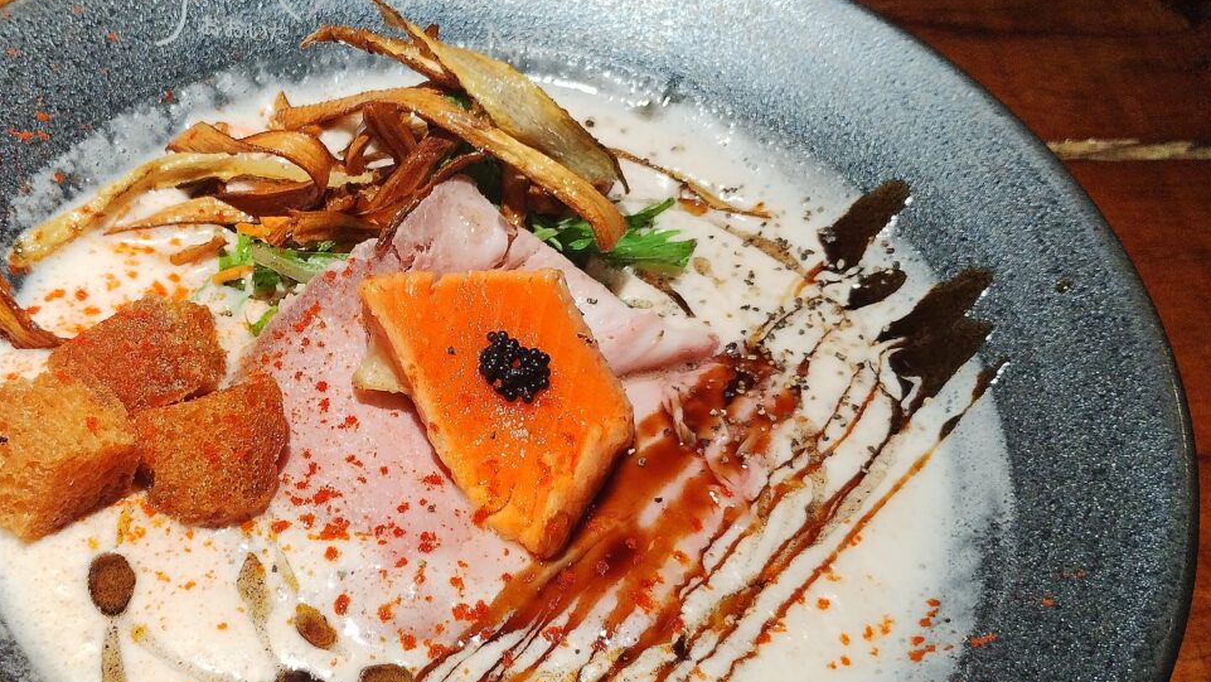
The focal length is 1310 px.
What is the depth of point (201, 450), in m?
0.218
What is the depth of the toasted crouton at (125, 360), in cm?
23.4
